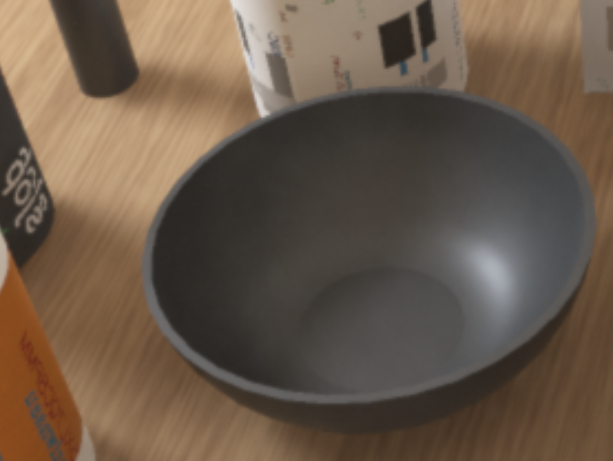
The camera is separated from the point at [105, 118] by 23.1 inches.
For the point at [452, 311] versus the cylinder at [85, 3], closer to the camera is the point at [452, 311].
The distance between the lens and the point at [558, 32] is 22.5 inches.
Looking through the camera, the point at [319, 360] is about 18.3 inches away.
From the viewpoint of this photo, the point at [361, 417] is 15.7 inches away.
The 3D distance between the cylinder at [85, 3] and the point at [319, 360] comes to 7.4 inches.
